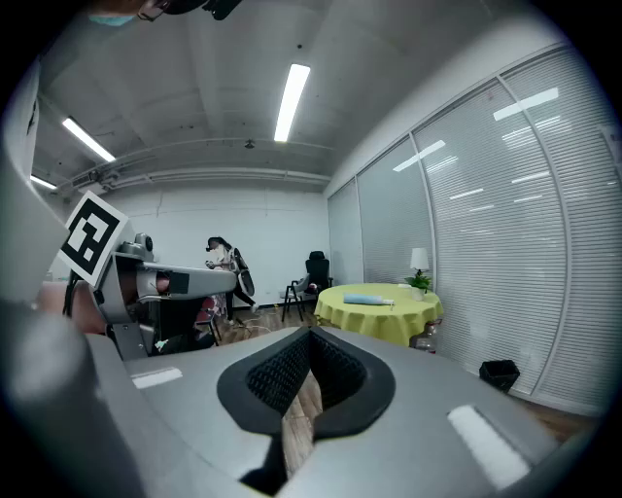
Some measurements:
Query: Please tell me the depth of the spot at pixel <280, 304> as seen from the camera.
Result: 3.02 metres
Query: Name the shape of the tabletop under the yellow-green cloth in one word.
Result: Round
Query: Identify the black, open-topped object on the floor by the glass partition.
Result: A waste bin
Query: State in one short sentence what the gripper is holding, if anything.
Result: The gripper is not holding anything.
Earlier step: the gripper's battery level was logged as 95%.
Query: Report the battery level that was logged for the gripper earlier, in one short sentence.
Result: The gripper's battery level was logged as 95%.
